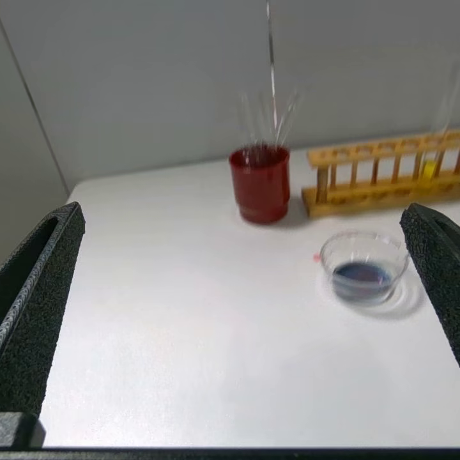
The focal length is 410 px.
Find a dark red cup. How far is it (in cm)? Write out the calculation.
Position in the image: (264, 211)
Edges: (258, 145), (260, 223)
Size in the image = sqrt((260 - 258)**2 + (223 - 145)**2) = 78 px
Real size ~ 10.9 cm
Distance from the camera = focal length * real size / size in the image = 410 * 10.9 / 78 = 57.3 cm
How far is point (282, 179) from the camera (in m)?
0.532
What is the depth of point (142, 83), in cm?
68.4
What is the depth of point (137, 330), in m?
0.455
